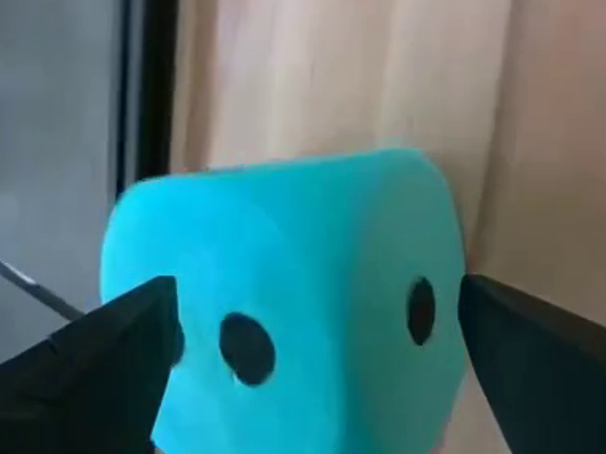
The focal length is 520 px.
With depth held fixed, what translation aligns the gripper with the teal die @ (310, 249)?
Left 0.3 cm, up 1.1 cm.
